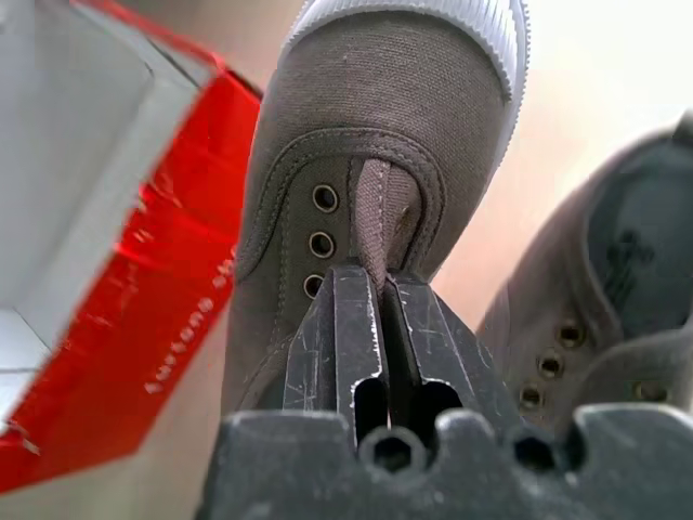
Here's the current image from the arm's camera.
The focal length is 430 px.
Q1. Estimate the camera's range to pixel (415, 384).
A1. Close to 0.063 metres.

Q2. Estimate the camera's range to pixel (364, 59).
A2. Close to 0.090 metres.

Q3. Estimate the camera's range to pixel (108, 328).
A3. Close to 0.185 metres.

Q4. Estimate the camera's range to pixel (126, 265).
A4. Close to 0.175 metres.

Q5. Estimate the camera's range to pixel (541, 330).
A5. Close to 0.145 metres.

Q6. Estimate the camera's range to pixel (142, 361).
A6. Close to 0.212 metres.

